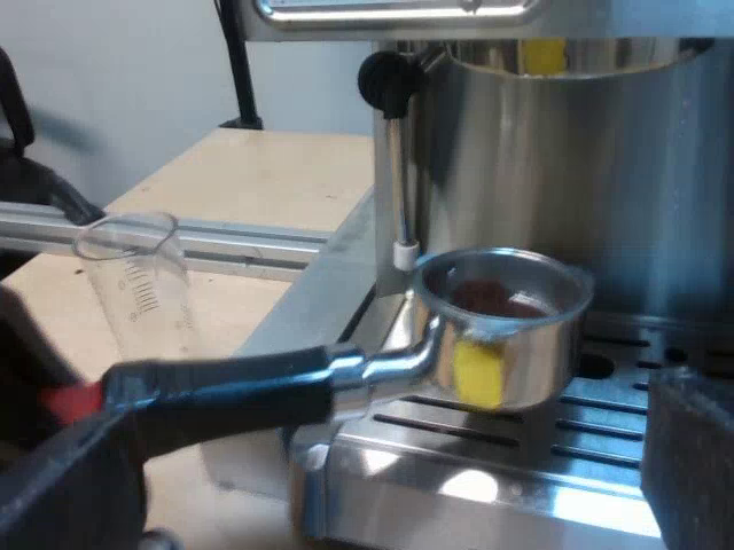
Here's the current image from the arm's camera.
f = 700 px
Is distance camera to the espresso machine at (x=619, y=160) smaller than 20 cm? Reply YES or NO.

NO.

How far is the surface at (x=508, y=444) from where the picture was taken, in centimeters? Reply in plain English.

By my estimate, the surface at (x=508, y=444) is 30.1 cm from the camera.

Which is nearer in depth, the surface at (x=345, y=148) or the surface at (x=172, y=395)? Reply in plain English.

The nearer to the camera, of the surface at (x=345, y=148) and the surface at (x=172, y=395), is the surface at (x=172, y=395).

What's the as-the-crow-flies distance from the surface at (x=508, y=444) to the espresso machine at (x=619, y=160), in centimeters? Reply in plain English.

Going straight from the surface at (x=508, y=444) to the espresso machine at (x=619, y=160) covers 14.0 cm.

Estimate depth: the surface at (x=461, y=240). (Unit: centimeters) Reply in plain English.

The camera sees the surface at (x=461, y=240) at a depth of 37.4 cm.

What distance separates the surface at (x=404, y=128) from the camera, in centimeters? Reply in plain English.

The surface at (x=404, y=128) lies at roughly 34.4 cm from the camera.

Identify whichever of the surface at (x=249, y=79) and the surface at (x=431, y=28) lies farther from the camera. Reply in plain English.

Of the surface at (x=249, y=79) and the surface at (x=431, y=28), the one sitting further away is the surface at (x=249, y=79).

